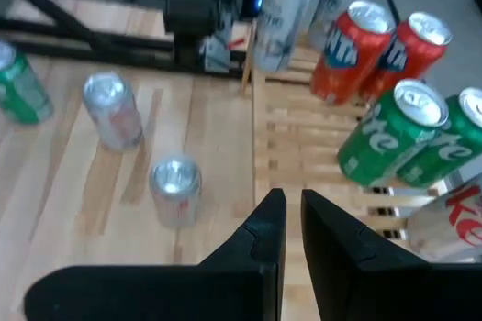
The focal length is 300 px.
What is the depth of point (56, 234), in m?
0.409
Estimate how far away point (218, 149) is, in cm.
53.6
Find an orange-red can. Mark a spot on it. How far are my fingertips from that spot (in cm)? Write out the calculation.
Where the fingertips would meet: at (299, 204), depth ~ 10.9 cm
Orange-red can: at (359, 37), depth ~ 32.0 cm
Forward = object depth - fingertip depth = 32.0 - 10.9 = 21.1 cm
Right of the fingertips ~ 8.5 cm
Down from the fingertips ~ -14.4 cm
Straight-line distance = sqrt(forward**2 + right**2 + down**2) = sqrt(21.1**2 + 8.5**2 + (-14.4)**2) = 26.9 cm
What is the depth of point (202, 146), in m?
0.530
